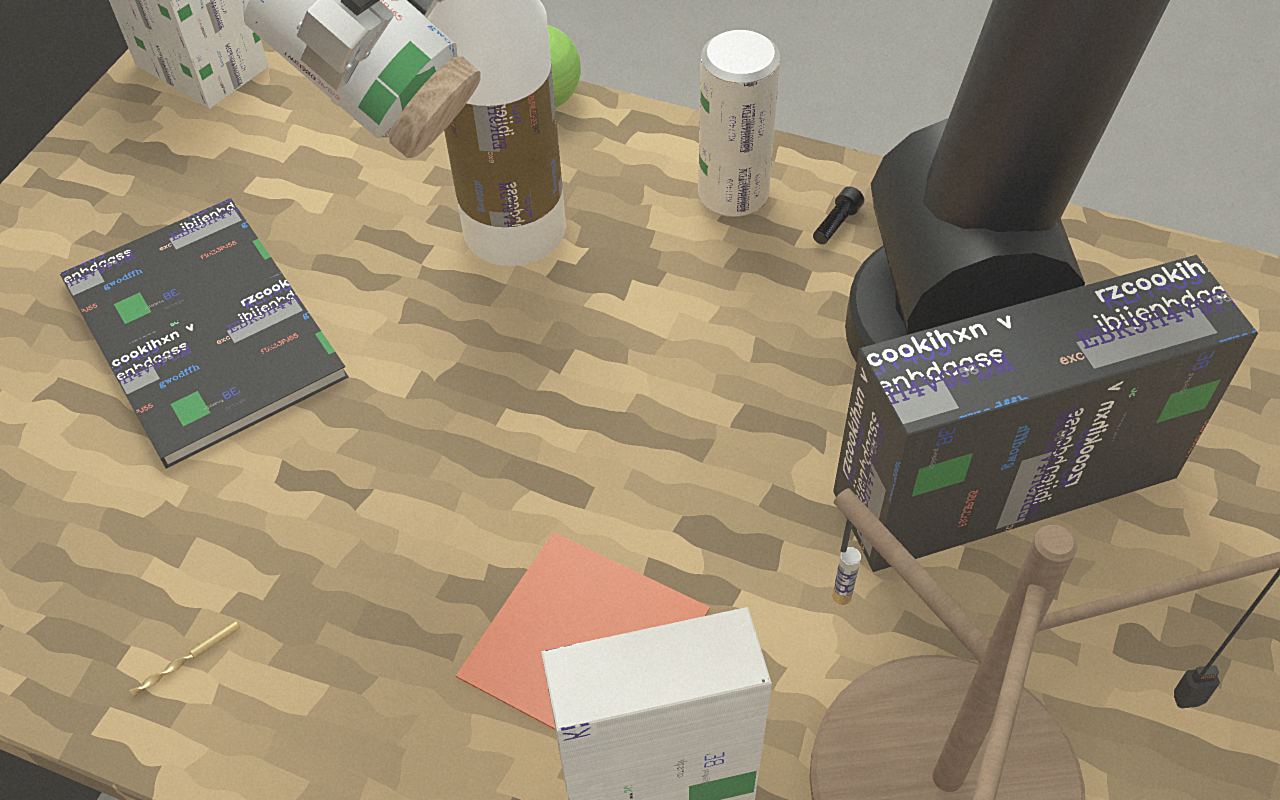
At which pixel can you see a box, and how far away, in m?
[662, 711], 0.569 m

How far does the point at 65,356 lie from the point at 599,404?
0.372 meters

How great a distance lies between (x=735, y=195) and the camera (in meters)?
0.960

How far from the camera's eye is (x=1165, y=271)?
749mm

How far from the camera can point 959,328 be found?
728mm

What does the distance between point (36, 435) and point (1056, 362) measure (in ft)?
2.116

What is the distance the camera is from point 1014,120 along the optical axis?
0.712 m

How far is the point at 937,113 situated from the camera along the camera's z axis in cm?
228.7

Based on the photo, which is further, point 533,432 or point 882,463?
point 533,432

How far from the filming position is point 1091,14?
0.651 meters

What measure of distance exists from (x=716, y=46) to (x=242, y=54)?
1.342 feet

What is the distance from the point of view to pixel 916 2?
97.10 inches

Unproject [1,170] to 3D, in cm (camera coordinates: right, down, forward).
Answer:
(-55.5, -20.0, 115.6)

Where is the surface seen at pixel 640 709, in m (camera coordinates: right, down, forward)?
(0.000, 0.131, 0.564)

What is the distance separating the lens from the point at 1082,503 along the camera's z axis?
82.4 centimetres

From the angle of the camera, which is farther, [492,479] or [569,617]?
[492,479]

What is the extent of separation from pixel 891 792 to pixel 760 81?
0.456m

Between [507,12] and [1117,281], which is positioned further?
[507,12]
